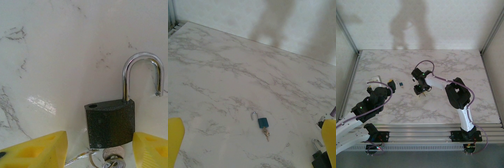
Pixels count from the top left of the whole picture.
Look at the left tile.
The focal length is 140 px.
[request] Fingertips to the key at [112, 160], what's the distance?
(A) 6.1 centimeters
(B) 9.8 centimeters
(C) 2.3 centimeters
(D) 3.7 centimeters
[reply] C
